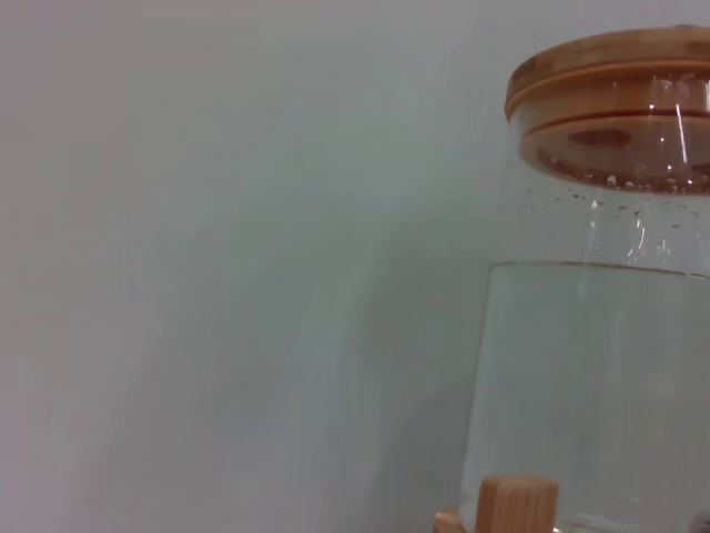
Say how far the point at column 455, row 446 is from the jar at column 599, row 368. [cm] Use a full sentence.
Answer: From the point at column 455, row 446 to the jar at column 599, row 368 it is 18.2cm.
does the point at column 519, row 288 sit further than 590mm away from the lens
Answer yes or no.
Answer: no
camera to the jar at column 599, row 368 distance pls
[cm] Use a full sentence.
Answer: From where the picture was taken, the jar at column 599, row 368 is about 28.2cm away.
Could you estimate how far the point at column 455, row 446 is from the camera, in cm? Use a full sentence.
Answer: The point at column 455, row 446 sits 44.4cm from the camera.
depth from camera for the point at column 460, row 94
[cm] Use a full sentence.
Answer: The distance from the camera to the point at column 460, row 94 is 44.8cm.
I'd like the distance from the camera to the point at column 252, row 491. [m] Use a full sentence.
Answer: The distance from the camera to the point at column 252, row 491 is 0.419m.
